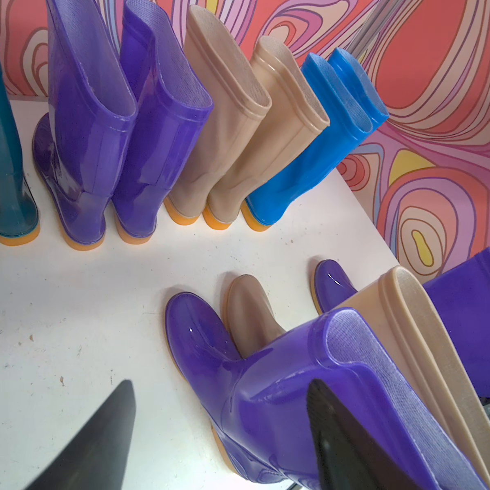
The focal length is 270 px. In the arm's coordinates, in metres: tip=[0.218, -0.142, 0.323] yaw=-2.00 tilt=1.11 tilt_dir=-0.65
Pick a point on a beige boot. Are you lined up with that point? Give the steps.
Beige boot: pixel (220, 65)
Spot straight below the gripper: (117, 426)
Error right in the picture ≈ 0.017 m
Error up in the picture ≈ 0.309 m
Picture right, in the arm's axes = (cos(yaw), sin(yaw)) = (cos(-2.00), sin(-2.00)) = (-0.416, -0.909)
Picture up, in the arm's axes = (-sin(yaw), cos(yaw)) = (0.909, -0.416)
Move = error right × picture right + error up × picture up = 0.017 × (-0.416, -0.909) + 0.309 × (0.909, -0.416) = (0.274, -0.144) m
Goal = tip + move = (0.218, -0.142) + (0.274, -0.144) = (0.492, -0.286) m
Length of the move = √(0.274² + (-0.144)²) = 0.310 m
Lined up (within 0.02 m)? 0.310 ≥ 0.02, so no
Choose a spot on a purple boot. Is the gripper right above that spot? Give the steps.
Purple boot: pixel (81, 135)
Spot straight below the gripper: (117, 426)
Error right in the picture ≈ -0.091 m
Error up in the picture ≈ 0.185 m
Picture right, in the arm's axes = (cos(yaw), sin(yaw)) = (cos(-2.00), sin(-2.00)) = (-0.416, -0.909)
Picture up, in the arm's axes = (-sin(yaw), cos(yaw)) = (0.909, -0.416)
Move = error right × picture right + error up × picture up = -0.091 × (-0.416, -0.909) + 0.185 × (0.909, -0.416) = (0.206, 0.006) m
Goal = tip + move = (0.218, -0.142) + (0.206, 0.006) = (0.424, -0.136) m
Length of the move = √(0.206² + 0.006²) = 0.206 m
Lined up (within 0.02 m)? 0.206 ≥ 0.02, so no
